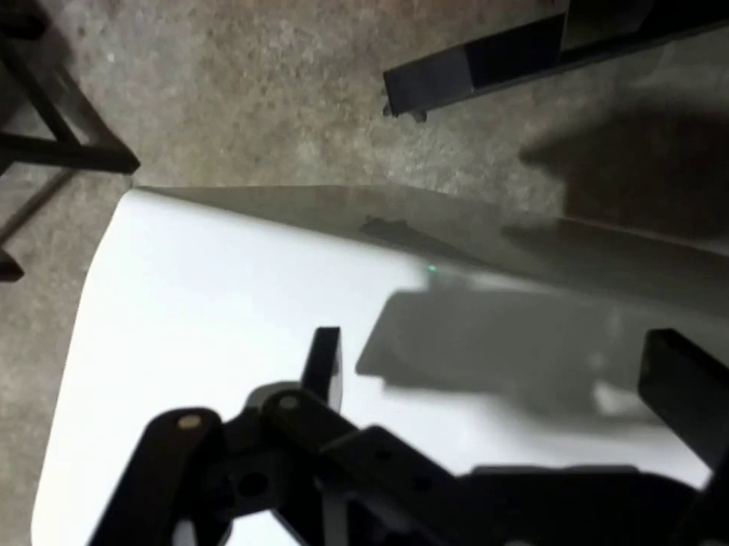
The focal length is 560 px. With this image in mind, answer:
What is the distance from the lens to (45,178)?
1.255m

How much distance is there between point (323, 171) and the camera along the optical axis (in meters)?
1.065

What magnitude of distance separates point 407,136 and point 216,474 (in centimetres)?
94.9

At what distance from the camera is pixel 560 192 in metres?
0.947

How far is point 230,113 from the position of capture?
1102 mm

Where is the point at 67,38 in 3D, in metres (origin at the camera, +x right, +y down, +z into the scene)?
(-0.612, -0.486, 1.183)

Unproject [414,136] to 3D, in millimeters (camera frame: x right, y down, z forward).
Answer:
(92, -247, 1003)

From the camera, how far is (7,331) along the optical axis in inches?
53.33

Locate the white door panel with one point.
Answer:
(203, 303)

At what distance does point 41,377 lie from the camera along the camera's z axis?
52.92 inches

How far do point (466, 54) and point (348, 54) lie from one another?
0.280 meters

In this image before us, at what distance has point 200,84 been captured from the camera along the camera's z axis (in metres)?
1.110

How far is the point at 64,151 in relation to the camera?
3.400 feet

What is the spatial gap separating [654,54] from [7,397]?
156.0 centimetres

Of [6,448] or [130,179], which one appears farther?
[6,448]

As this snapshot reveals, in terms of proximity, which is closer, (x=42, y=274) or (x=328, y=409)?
(x=328, y=409)

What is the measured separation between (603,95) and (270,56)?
1.968 feet

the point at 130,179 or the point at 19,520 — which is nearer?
the point at 130,179
